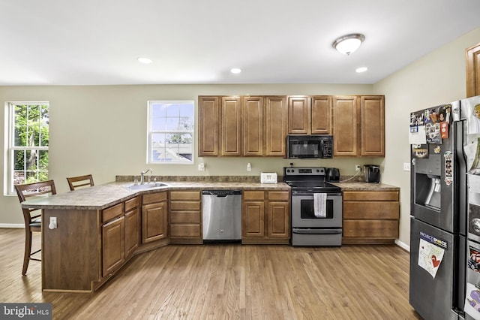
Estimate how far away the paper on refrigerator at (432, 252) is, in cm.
161.7
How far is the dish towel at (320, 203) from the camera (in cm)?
316.0
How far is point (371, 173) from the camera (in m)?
3.621
